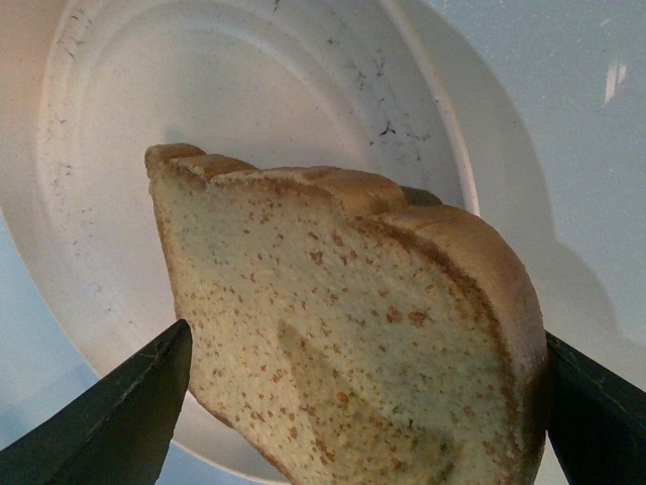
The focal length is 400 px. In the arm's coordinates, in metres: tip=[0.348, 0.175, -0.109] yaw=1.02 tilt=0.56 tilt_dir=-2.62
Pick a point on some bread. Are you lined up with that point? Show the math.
Bread: at (343, 304)
Going straight down, the gripper lands at: (356, 334)
Gap right in the image: about -0.004 m
Gap up in the image: about 0.007 m
Image right, in the arm's axes = (cos(yaw), sin(yaw)) = (cos(1.02), sin(1.02)) = (0.523, 0.852)
Image up, in the arm's axes = (-sin(yaw), cos(yaw)) = (-0.852, 0.523)
Move = gap right * image right + gap up * image up = -0.004 * (0.523, 0.852) + 0.007 * (-0.852, 0.523) = (-0.008, 0.000) m
New position = tip + move = (0.348, 0.175) + (-0.008, 0.000) = (0.340, 0.175) m
Length of the move = sqrt((-0.008)^2 + 0.000^2) = 0.008 m
Lined up (within 0.02 m)? 0.008 < 0.02, so yes
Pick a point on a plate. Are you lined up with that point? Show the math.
Plate: at (253, 101)
Going straight down, the gripper lands at: (356, 334)
Gap right in the image: about -0.059 m
Gap up in the image: about 0.060 m
Image right, in the arm's axes = (cos(yaw), sin(yaw)) = (cos(1.02), sin(1.02)) = (0.523, 0.852)
Image up, in the arm's axes = (-sin(yaw), cos(yaw)) = (-0.852, 0.523)
Move = gap right * image right + gap up * image up = -0.059 * (0.523, 0.852) + 0.060 * (-0.852, 0.523) = (-0.082, -0.019) m
New position = tip + move = (0.348, 0.175) + (-0.082, -0.019) = (0.266, 0.156) m
Length of the move = sqrt((-0.082)^2 + (-0.019)^2) = 0.084 m
Lined up (within 0.02 m)? 0.084 >= 0.02, so no
